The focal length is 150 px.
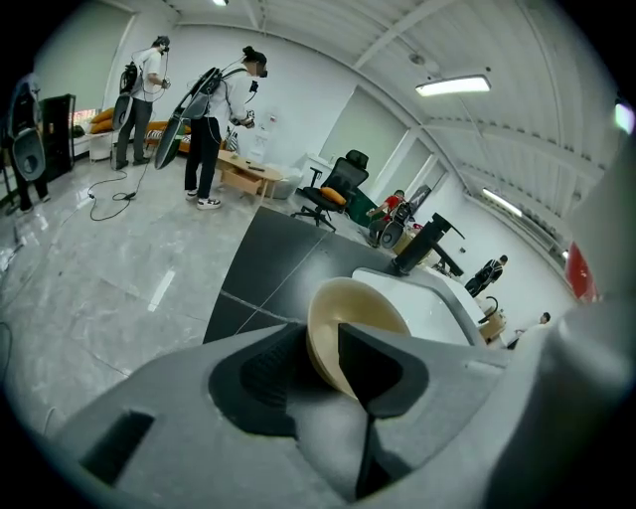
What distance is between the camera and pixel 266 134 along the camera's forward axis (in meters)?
2.142

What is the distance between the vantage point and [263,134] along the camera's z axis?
2.128 m

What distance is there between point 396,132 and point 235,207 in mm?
3613

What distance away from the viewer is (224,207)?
57.65 inches

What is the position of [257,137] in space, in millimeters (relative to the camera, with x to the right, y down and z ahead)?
(-1026, -1915, 2130)

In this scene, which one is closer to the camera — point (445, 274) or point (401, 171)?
point (445, 274)

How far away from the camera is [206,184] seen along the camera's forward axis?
118.6cm

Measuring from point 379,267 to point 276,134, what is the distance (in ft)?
10.086

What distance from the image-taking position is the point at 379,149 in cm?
287.0

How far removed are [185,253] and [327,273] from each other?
45.62 inches

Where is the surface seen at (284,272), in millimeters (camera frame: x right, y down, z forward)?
(-47, 34, 208)

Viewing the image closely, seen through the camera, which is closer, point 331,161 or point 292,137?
point 292,137

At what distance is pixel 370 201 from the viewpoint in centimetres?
284.5

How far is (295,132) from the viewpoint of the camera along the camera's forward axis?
2.379 metres

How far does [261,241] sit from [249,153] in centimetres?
285.7

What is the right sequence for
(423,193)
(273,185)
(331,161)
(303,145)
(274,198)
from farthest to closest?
(423,193)
(331,161)
(303,145)
(274,198)
(273,185)

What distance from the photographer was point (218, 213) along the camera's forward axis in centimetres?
134.9

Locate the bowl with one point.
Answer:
(353, 303)
